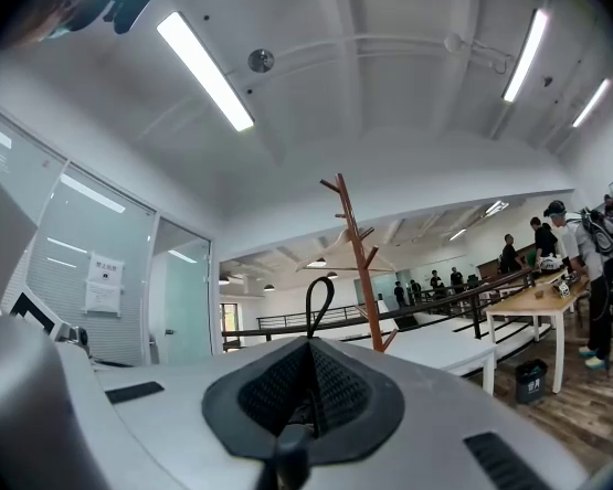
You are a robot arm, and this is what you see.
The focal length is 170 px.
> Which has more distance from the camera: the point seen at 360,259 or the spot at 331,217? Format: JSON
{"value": "spot at 331,217"}
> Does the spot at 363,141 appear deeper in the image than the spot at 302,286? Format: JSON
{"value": false}
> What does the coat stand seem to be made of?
It seems to be made of wood.
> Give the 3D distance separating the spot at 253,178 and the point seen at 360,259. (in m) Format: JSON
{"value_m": 2.93}
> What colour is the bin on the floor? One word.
Black
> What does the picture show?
A wide-angle view of a bright indoor workspace with a coat stand, glass partitions on the left, and people standing near a table on the right.
